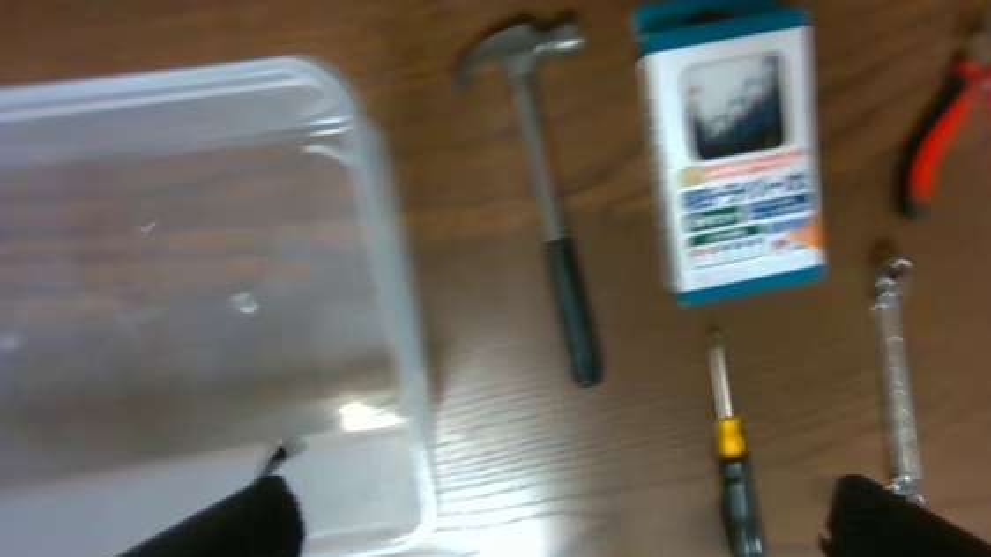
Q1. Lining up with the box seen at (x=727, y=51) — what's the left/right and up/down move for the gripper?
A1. right: 7.7 cm and up: 7.2 cm

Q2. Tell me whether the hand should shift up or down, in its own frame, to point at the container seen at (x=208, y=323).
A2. down

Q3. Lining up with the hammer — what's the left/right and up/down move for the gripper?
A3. left: 2.2 cm and up: 7.5 cm

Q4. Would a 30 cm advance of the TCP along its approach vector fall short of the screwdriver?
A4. no

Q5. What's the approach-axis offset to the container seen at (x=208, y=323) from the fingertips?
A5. 19.4 cm

